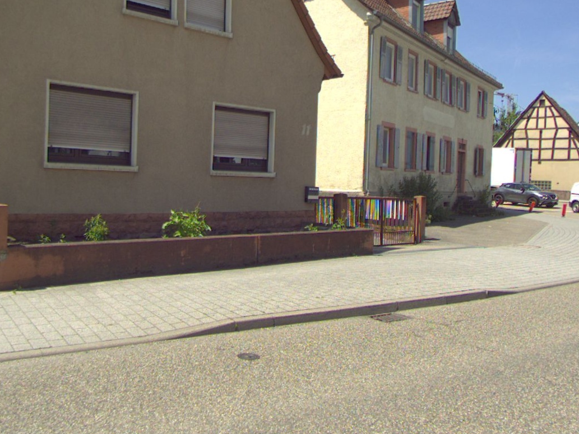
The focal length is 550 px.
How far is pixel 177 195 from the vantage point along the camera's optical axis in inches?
425

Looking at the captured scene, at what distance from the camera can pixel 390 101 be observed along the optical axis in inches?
870

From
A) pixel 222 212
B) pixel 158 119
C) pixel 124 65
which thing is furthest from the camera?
pixel 222 212

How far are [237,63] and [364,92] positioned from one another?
362 inches

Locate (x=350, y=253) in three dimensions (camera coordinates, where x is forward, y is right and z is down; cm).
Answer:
(1100, 114, 68)

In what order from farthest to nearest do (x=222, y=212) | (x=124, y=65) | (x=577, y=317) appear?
1. (x=222, y=212)
2. (x=124, y=65)
3. (x=577, y=317)

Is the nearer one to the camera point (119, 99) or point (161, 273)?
point (161, 273)

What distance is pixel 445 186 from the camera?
28.3m

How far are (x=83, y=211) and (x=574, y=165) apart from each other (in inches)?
1865

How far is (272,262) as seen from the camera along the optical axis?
373 inches

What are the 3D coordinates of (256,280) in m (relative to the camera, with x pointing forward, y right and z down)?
(7.81, -0.47, 0.85)

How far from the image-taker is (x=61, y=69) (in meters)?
8.87

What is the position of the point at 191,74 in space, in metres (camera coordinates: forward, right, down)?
(10.80, -1.96, -2.75)

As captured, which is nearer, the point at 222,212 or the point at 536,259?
the point at 222,212

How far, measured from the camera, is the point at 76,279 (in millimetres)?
6861

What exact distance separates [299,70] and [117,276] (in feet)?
24.5

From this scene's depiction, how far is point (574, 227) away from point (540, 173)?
30414 millimetres

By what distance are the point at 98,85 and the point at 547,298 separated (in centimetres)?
792

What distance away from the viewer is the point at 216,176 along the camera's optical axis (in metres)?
11.5

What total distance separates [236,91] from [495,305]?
21.6 ft

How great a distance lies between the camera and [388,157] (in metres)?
22.2

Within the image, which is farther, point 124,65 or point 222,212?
point 222,212

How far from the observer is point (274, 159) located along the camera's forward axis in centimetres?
1260
